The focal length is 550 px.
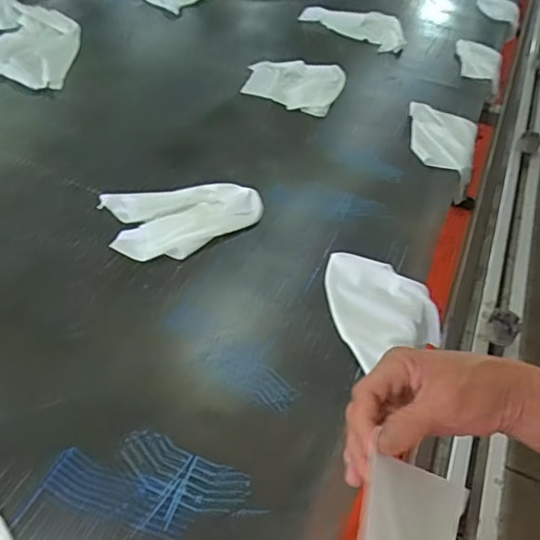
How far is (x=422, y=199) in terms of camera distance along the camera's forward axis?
978 millimetres

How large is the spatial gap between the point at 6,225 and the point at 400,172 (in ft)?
2.06

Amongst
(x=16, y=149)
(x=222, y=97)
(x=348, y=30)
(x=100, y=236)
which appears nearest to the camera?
(x=100, y=236)

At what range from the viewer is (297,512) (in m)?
0.50

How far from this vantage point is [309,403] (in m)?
0.58

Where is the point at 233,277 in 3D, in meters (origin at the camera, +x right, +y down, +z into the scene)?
(-0.047, 0.010, 0.699)

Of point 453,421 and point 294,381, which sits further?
point 294,381

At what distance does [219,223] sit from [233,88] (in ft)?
1.30

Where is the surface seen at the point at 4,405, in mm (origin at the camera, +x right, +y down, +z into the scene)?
(-257, 132, 530)

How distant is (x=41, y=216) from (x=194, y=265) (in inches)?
8.36

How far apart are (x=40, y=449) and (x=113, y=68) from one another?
3.063ft

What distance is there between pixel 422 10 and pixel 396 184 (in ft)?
3.60

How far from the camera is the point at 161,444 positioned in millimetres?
528

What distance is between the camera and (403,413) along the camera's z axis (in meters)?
0.38

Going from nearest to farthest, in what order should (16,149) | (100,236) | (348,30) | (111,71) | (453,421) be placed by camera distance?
(453,421)
(100,236)
(16,149)
(111,71)
(348,30)

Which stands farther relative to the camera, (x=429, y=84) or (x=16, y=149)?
(x=429, y=84)

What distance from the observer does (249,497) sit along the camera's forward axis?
50.4 cm

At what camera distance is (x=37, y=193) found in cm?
75.1

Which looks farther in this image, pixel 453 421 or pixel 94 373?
pixel 94 373

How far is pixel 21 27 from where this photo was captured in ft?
3.69

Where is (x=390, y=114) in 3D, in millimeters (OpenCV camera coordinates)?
(245, -318, 1114)

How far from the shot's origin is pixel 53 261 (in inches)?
26.17

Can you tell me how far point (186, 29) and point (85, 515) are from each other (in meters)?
1.13
